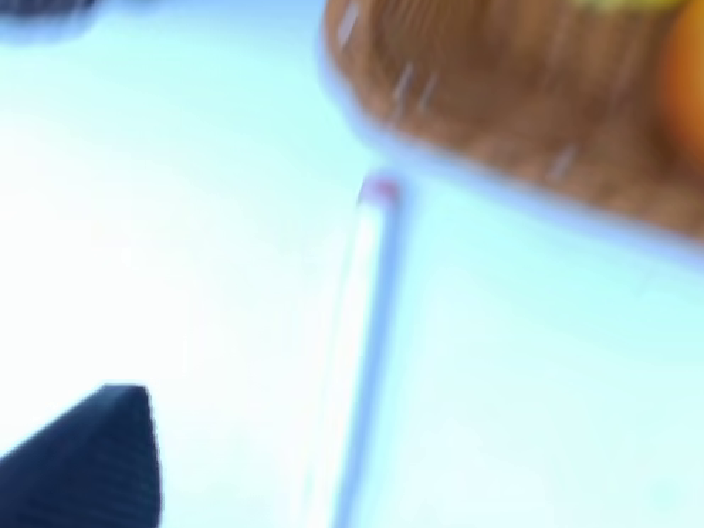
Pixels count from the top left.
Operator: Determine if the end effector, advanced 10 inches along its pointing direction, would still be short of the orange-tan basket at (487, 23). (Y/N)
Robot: N.
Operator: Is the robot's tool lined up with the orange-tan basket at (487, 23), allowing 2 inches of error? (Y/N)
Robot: Y.
